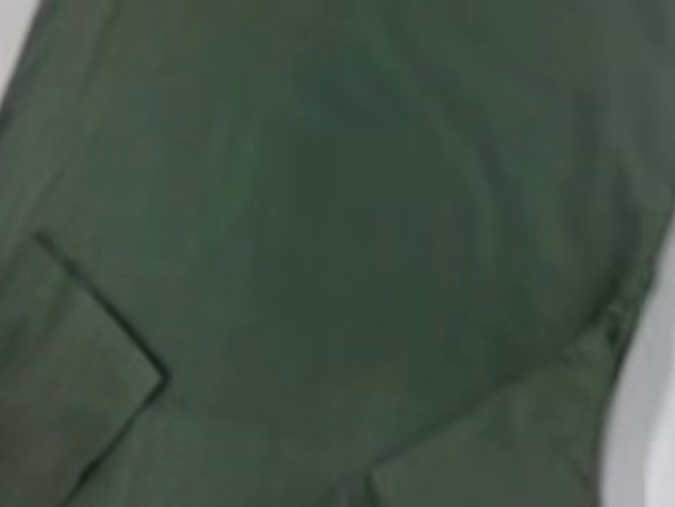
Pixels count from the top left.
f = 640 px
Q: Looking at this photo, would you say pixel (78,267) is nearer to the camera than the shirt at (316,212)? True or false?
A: false
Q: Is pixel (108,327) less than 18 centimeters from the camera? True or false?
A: false
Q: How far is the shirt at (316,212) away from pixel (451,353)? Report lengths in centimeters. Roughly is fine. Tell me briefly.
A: The direct distance between the shirt at (316,212) and pixel (451,353) works out to 11 centimeters.
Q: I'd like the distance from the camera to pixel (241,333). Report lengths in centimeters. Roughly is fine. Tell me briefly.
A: Looking through the camera, pixel (241,333) is about 36 centimeters away.
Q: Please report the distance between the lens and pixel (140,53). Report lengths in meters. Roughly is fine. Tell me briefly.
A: From where the picture was taken, pixel (140,53) is about 0.49 meters away.
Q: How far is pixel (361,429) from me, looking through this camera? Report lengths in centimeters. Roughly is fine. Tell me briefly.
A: Pixel (361,429) appears at a camera distance of 30 centimeters.
